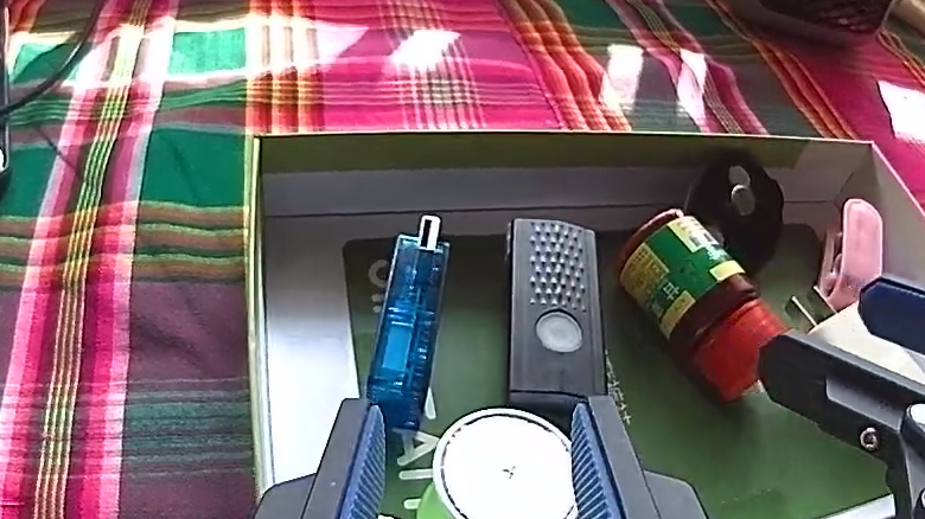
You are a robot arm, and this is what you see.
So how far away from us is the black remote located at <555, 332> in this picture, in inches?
7.7 inches
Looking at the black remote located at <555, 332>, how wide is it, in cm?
2.6 centimetres
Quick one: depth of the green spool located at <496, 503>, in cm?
14.7 centimetres
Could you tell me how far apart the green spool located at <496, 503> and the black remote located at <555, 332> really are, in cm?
5.9 centimetres
